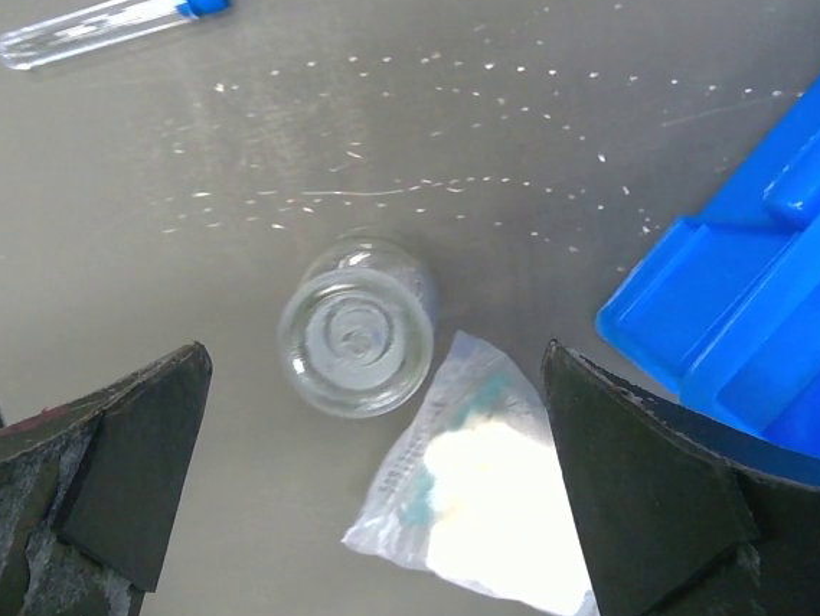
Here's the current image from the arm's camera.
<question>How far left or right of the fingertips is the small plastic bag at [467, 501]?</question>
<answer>right: 1.4 inches</answer>
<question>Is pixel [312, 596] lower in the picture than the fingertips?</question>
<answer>yes</answer>
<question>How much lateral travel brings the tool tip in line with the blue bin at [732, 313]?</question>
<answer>right: 3.6 inches</answer>
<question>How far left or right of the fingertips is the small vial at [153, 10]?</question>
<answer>left: 3.3 inches</answer>
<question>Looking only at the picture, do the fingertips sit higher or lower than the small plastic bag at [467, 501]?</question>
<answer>higher</answer>
